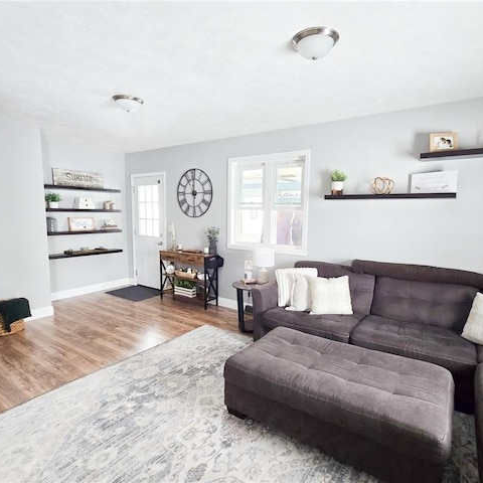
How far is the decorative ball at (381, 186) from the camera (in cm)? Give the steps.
Opposite edges: (370, 185), (394, 185)
True size ≈ 24.6 cm
Size in pixels = 394 − 370 = 24 px
Focal length ≈ 290 px
Depth = focal length × true size / size in pixels = 290 × 24.6 / 24 = 297.2 cm
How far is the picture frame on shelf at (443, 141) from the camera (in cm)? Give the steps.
Opposite edges: (428, 142), (457, 141)
True size ≈ 26.9 cm
Size in pixels = √((457 − 428)² + (142 − 141)²) = 29 px
Depth = focal length × true size / size in pixels = 290 × 26.9 / 29 = 269.0 cm
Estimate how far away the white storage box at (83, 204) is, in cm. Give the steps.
Opposite edges: (74, 202), (94, 204)
True size ≈ 32.7 cm
Size in pixels = √((94 − 74)² + (204 − 202)²) = 20 px
Depth = focal length × true size / size in pixels = 290 × 32.7 / 20 = 474.1 cm
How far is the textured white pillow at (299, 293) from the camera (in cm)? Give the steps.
Opposite edges: (301, 274), (297, 311)
True size ≈ 37.6 cm
Size in pixels = √((301 − 297)² + (311 − 274)²) = 37 px
Depth = focal length × true size / size in pixels = 290 × 37.6 / 37 = 294.7 cm
